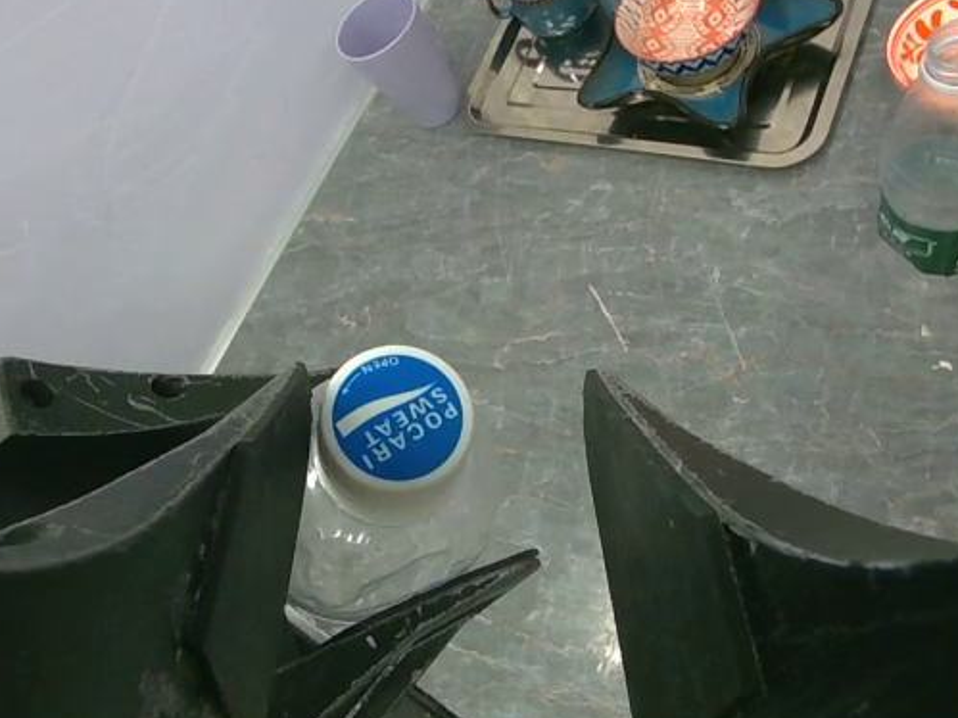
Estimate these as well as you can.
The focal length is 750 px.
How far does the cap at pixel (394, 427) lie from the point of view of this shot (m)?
0.141 m
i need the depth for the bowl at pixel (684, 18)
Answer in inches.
26.0 in
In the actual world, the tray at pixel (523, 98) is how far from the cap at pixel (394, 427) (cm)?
64.6 cm
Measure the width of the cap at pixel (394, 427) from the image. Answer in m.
0.028 m
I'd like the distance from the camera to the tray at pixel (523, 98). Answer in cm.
74.6 cm
